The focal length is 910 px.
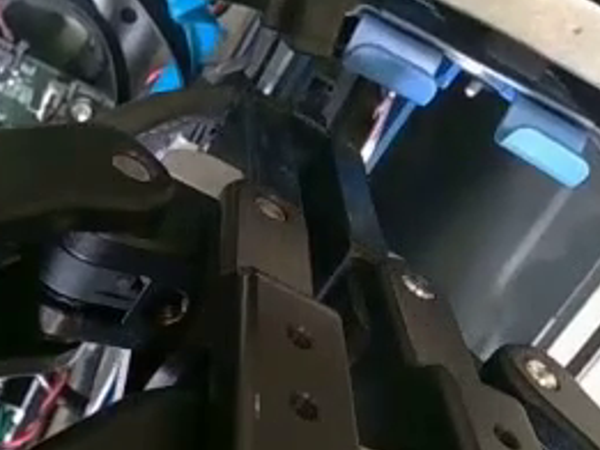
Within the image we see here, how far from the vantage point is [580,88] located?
160 millimetres

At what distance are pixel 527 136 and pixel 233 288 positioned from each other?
2.99 inches

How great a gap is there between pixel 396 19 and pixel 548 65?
27 mm

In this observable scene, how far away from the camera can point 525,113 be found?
0.526 feet

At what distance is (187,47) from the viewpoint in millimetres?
202

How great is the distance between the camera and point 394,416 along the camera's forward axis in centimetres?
10.6

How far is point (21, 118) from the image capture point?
0.30 m

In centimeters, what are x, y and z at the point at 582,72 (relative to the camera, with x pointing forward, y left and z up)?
(14.3, -4.4, 2.4)

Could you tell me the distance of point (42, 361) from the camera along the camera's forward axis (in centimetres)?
11.2

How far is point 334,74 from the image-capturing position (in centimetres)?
16.2

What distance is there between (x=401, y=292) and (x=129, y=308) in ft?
0.12

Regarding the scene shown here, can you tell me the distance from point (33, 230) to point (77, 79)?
0.695 ft

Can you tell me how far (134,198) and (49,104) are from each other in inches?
7.92

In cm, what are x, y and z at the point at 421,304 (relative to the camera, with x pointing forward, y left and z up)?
(12.6, -1.6, -1.1)

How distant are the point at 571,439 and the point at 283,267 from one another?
4.0 cm

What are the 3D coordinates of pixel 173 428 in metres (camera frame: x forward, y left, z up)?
(0.085, 0.012, -0.019)

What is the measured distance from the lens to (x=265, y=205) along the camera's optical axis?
0.418 ft

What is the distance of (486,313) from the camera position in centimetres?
20.4
